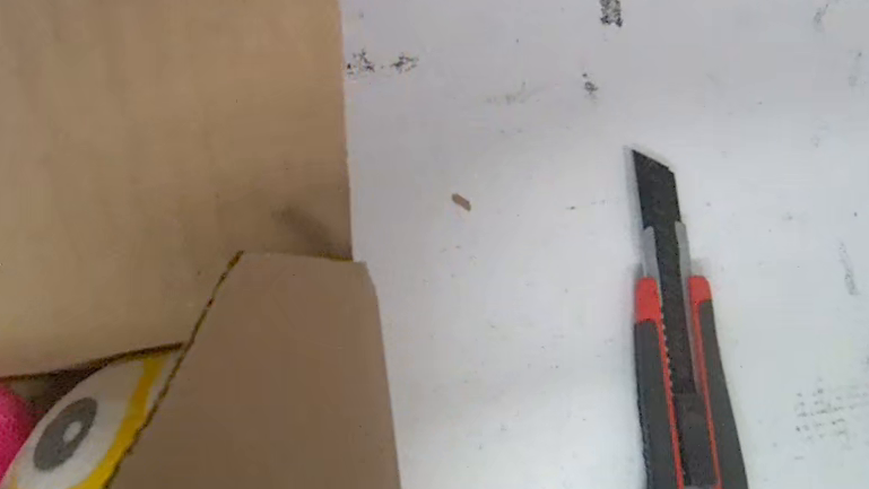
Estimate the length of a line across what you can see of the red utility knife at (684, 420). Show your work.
Actual size ≈ 3.5 cm
Opposite edges: (641, 423), (733, 418)
Size in the image = sqrt((733 - 641)^2 + (423 - 418)^2) = 92 px
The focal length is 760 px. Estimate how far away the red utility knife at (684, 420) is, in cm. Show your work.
Distance = focal length * actual size / size in the image = 760 * 3.5 / 92 = 28.9 cm
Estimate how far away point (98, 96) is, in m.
0.134
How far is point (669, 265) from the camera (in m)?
0.314
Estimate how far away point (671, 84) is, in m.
0.343
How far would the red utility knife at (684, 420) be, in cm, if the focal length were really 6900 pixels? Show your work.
Distance = focal length * actual size / size in the image = 6900 * 3.5 / 92 = 262.5 cm
